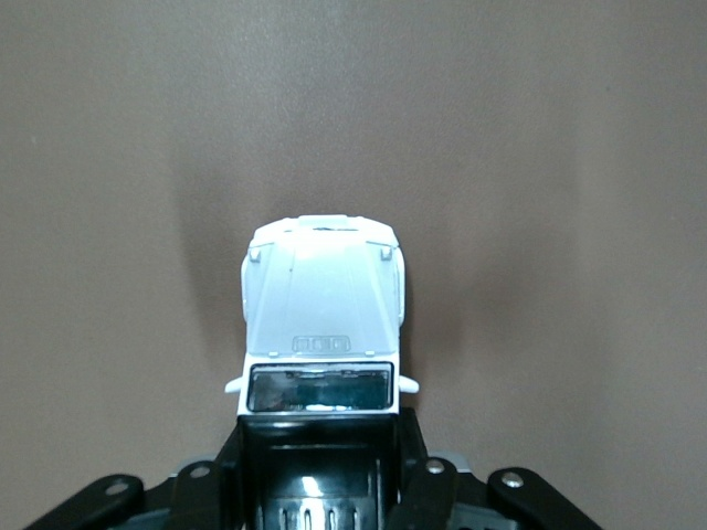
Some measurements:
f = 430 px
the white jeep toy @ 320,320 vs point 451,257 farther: point 451,257
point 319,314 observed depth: 125 millimetres
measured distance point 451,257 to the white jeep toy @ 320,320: 57 millimetres
